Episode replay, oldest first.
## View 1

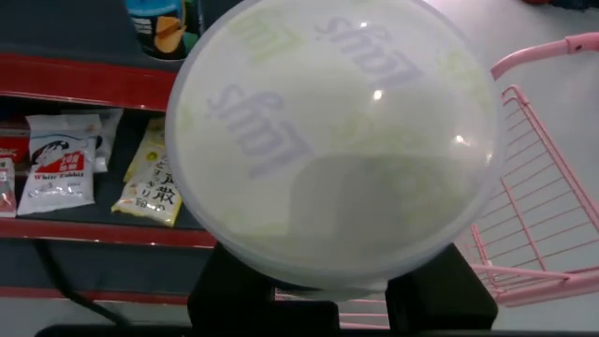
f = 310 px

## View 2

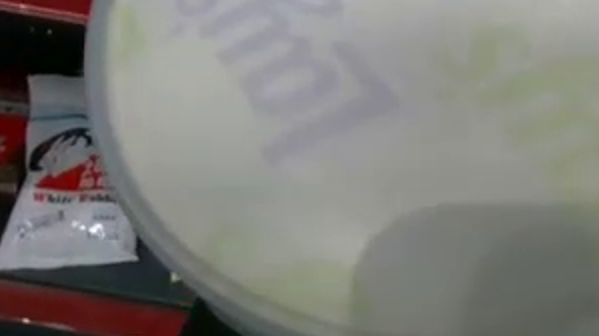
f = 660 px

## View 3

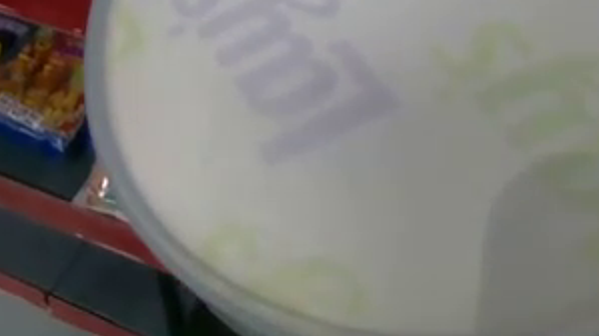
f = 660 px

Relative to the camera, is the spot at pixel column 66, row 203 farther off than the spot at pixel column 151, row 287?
no
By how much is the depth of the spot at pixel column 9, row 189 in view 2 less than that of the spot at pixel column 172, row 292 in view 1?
238 millimeters
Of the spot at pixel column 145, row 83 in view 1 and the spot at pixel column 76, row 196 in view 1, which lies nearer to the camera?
the spot at pixel column 145, row 83 in view 1
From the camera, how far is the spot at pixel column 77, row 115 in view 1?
roughly 686 millimeters
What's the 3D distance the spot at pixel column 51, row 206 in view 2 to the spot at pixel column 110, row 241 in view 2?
roughly 69 millimeters
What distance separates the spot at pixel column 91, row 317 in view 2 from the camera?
roughly 681 millimeters
